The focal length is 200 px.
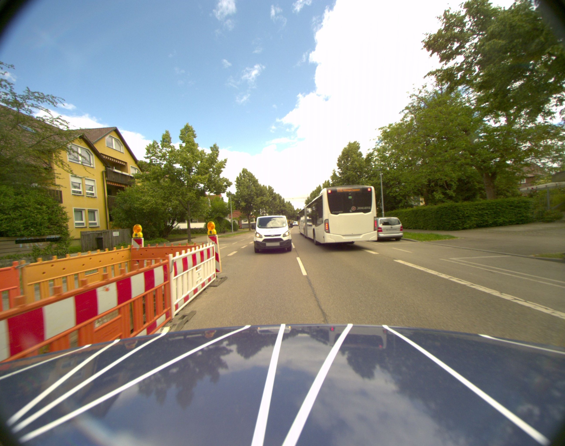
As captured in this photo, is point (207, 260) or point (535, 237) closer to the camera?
point (207, 260)

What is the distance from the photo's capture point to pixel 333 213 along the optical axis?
8.29 meters

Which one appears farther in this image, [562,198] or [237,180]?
[237,180]

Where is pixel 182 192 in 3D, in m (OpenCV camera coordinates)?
(-7.39, -2.37, 14.51)

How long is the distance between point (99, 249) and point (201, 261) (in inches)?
621

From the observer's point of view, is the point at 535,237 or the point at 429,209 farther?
the point at 429,209

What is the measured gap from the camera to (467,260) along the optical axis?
23.1 feet

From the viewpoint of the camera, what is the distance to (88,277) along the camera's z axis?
164 inches

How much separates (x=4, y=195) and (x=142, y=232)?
9354 mm

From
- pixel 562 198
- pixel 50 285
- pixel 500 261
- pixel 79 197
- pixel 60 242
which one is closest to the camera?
pixel 50 285

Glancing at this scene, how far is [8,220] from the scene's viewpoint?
7807mm

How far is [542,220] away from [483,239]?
8.34 m

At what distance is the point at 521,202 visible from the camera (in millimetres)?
14541

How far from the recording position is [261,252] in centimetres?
1145

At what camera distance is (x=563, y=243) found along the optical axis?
835cm

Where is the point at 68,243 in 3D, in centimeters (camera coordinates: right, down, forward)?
(-1088, 90, 1005)

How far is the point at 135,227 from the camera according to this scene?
16.2 m

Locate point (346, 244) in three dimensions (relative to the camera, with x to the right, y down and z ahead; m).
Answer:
(2.63, 0.82, 8.35)

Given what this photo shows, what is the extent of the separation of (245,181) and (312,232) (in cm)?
2860

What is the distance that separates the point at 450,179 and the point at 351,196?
68.7ft

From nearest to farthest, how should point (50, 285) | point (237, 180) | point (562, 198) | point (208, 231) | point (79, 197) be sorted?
1. point (50, 285)
2. point (562, 198)
3. point (79, 197)
4. point (208, 231)
5. point (237, 180)

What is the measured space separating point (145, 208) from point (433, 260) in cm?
1676

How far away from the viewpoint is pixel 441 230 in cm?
1660
